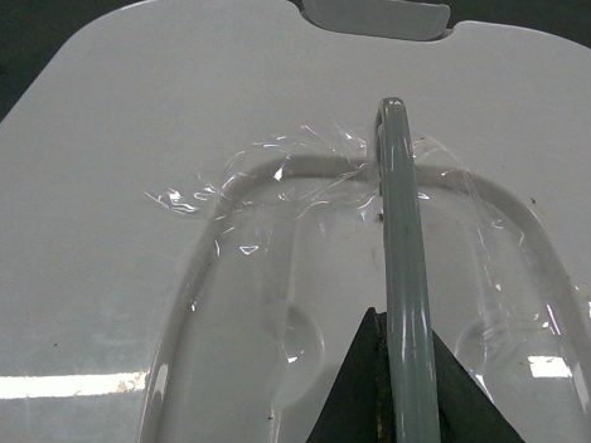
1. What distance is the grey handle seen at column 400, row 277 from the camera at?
Approximately 8 centimetres
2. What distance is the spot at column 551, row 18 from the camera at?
Approximately 63 centimetres
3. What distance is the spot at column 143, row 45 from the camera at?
Approximately 18 centimetres
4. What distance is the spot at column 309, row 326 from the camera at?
Approximately 12 centimetres
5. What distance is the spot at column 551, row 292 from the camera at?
Approximately 13 centimetres
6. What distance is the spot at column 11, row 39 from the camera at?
Approximately 51 centimetres
